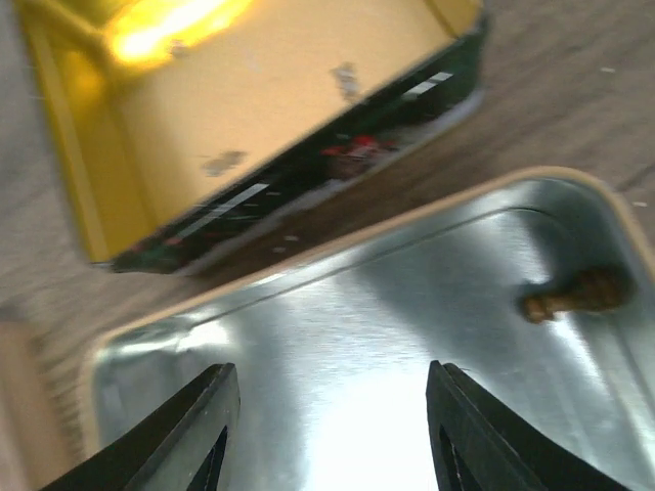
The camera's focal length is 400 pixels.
**Question:** Work out which of the silvery tin tray seen at <349, 337> and the gold tin seen at <255, 92> is closer to the camera.
**Answer:** silvery tin tray

**Question:** Please tell me the depth of the spot at <451, 69> as seen from the camera. Answer in cm.
**Answer:** 12.8

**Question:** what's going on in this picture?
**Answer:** a gripper is over a shiny silver tray with a small brown object in it, next to a gold-lined tin holding a few little bits, on a wood-look surface.

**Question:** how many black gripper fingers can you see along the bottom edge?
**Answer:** there are two.

**Question:** What's the depth to the spot at <75, 16>? Answer in cm.
**Answer:** 22.0

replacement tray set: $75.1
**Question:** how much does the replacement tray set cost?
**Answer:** $75.1

**Question:** camera to the spot at <486, 112> distance pls
Answer in cm.
**Answer:** 16.7

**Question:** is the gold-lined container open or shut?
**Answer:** it's open, you can see right inside it.

